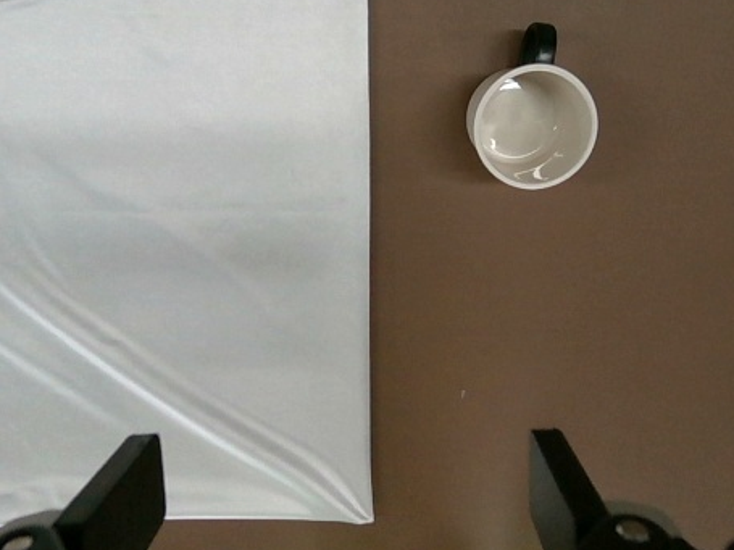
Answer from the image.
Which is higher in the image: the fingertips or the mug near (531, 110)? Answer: In the image, the mug near (531, 110) appears higher than the fingertips.
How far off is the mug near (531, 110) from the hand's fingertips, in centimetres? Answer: The gap is 43.6 centimetres.
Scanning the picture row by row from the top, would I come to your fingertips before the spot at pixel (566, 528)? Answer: Yes.
